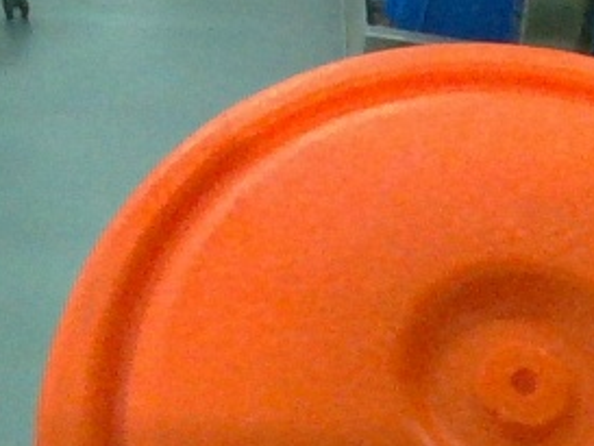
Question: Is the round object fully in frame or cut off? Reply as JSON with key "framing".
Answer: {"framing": "cut off"}

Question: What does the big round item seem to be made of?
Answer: It seems to be made of molded plastic.

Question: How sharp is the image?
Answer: Soft and grainy

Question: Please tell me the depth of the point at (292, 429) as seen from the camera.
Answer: about 7.4 cm

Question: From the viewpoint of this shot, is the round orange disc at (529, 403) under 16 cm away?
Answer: yep

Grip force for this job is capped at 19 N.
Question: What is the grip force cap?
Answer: 19 N

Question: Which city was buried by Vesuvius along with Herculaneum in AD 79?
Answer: Pompeii was buried by the eruption of Vesuvius in AD 79.

